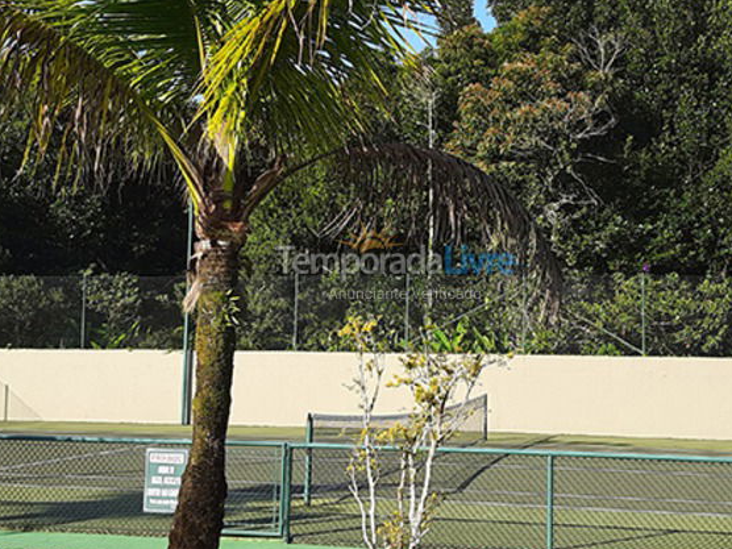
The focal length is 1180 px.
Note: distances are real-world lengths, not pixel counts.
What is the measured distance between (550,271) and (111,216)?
132 ft

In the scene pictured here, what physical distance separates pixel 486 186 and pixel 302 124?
4.78 ft

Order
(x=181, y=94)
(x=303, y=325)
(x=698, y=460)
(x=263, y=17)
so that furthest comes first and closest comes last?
(x=303, y=325) → (x=698, y=460) → (x=181, y=94) → (x=263, y=17)

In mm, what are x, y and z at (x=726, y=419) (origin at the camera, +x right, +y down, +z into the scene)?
(8722, 3506, 28397)

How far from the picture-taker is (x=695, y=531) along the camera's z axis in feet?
44.7

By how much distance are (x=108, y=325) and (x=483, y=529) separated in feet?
75.8

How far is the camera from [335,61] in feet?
21.4

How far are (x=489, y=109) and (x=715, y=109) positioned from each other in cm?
895

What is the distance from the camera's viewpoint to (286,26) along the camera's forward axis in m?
5.96

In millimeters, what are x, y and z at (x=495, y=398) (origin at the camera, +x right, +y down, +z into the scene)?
(3314, 3155, 30095)

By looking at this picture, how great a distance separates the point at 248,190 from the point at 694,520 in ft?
32.2

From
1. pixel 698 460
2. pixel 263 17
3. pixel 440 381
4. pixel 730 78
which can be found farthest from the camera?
pixel 730 78

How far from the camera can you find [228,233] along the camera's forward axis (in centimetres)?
652

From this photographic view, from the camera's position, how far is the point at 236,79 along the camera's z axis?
598 cm

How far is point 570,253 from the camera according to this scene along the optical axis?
125 feet

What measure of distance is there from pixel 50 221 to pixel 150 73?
39.5 meters

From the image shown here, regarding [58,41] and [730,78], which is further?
[730,78]

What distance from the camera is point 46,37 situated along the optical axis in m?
6.42

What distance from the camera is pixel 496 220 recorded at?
740 cm

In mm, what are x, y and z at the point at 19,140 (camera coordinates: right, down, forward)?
(-11156, -4329, 38348)

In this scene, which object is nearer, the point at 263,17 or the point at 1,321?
the point at 263,17

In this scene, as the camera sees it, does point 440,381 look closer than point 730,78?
Yes

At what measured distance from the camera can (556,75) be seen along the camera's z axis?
128 feet
